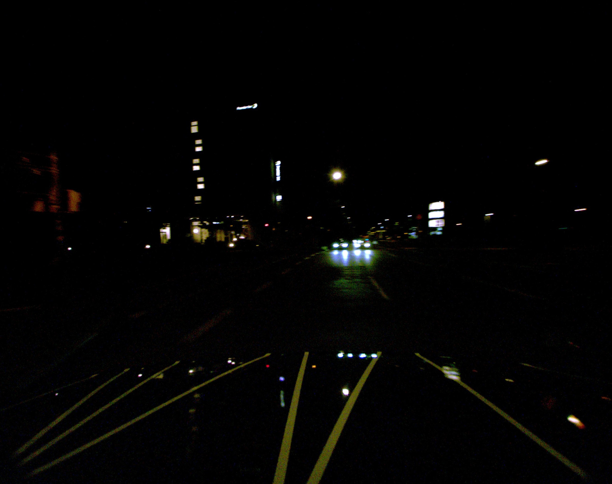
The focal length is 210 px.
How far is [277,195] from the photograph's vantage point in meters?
33.4

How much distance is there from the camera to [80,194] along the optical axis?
81.2 ft

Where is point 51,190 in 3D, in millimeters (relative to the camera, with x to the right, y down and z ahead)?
(-6186, -1290, 5194)

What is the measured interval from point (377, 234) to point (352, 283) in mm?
51913

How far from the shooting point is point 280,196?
32.6 m

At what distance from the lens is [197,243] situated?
28501 mm

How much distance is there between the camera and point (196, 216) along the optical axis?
98.7ft

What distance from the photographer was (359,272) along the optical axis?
9922mm

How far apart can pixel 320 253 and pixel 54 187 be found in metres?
19.5

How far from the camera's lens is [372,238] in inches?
2919

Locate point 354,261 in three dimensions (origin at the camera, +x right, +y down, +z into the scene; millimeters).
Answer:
(3177, 1125, 14571)

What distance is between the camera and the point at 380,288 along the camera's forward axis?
6835 millimetres

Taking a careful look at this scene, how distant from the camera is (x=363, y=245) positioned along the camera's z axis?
31.8 metres

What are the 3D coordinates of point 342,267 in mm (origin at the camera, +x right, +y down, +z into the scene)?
(1924, 1235, 11620)

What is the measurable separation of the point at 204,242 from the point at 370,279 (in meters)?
31.2
